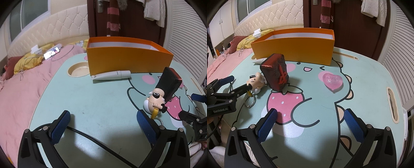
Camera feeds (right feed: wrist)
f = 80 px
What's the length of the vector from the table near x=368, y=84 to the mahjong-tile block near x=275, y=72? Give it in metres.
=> 0.192 m.
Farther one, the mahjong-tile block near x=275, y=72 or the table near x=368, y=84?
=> The table.
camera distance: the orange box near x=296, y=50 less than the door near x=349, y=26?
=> Yes.
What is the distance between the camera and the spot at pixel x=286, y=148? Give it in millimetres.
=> 78 mm.
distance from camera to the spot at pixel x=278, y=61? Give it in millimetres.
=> 106 mm.
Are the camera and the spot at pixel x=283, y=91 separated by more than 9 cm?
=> Yes.
